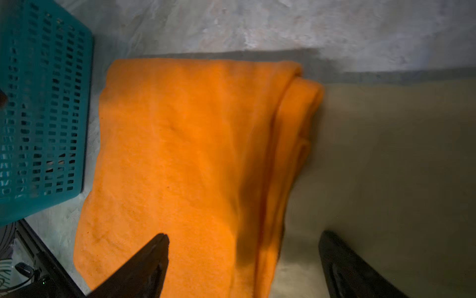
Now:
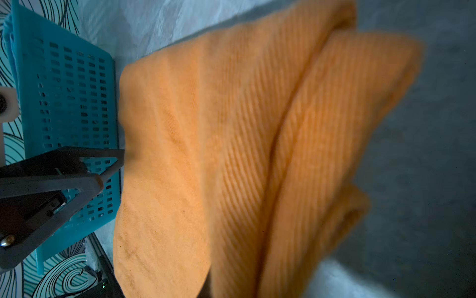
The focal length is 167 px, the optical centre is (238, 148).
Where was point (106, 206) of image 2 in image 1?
[66, 182]
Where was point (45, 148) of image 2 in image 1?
[7, 106]
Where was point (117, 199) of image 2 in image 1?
[78, 176]
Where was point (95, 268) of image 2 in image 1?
[32, 266]
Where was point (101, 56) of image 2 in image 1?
[82, 30]
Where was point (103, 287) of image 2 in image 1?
[43, 283]
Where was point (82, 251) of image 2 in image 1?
[6, 258]
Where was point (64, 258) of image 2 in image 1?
out of view
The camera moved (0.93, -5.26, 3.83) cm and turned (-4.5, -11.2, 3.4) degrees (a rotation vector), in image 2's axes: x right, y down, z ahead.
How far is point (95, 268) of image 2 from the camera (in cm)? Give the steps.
In image 1: (32, 266)
Lens distortion: small, but non-square pixels can throw off triangulation
Depth: about 43.0 cm
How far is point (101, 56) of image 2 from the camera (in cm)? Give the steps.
In image 1: (82, 30)
Lens distortion: small, but non-square pixels can throw off triangulation
Depth: about 27.4 cm
